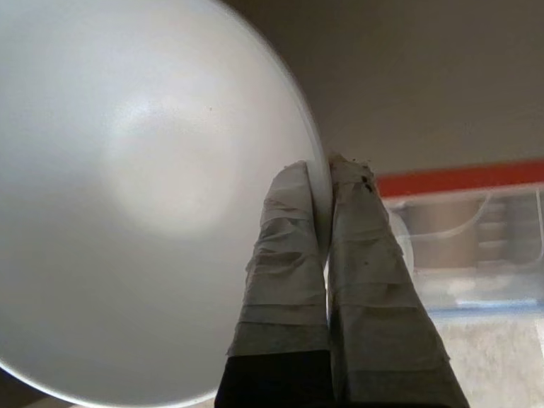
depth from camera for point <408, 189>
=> roughly 171 millimetres
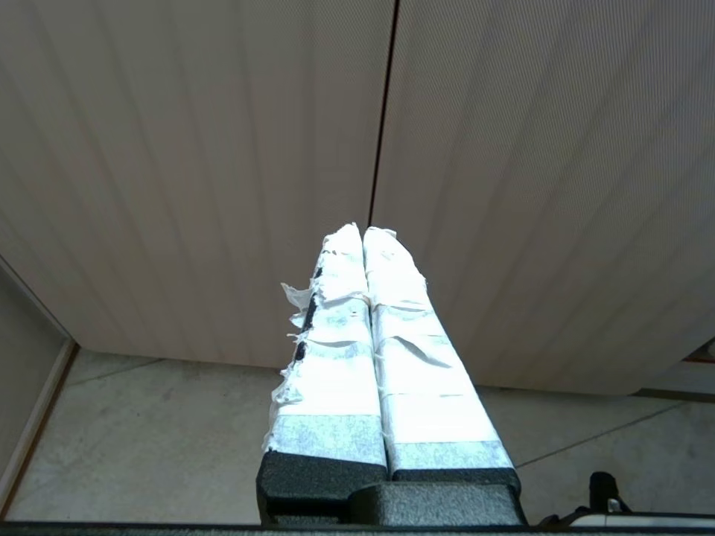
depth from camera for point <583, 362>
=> roughly 678 millimetres
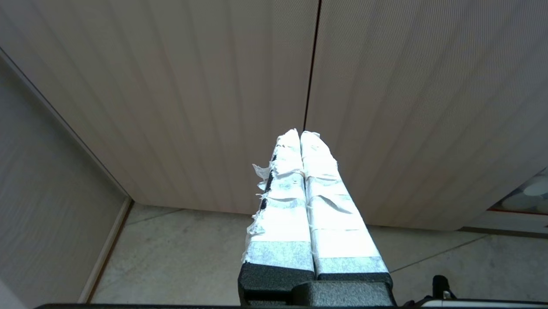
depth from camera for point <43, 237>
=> roughly 546 millimetres
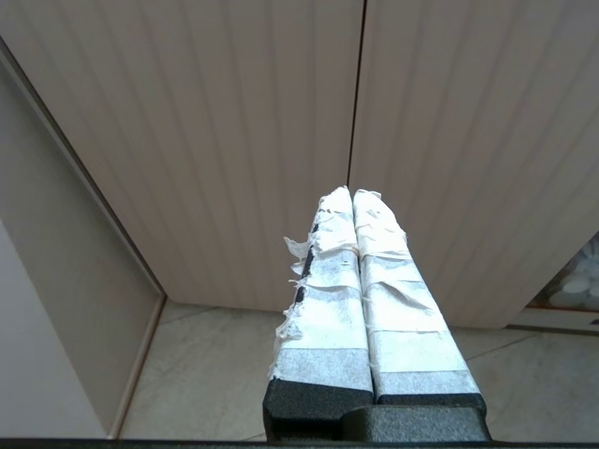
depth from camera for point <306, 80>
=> roughly 498 millimetres
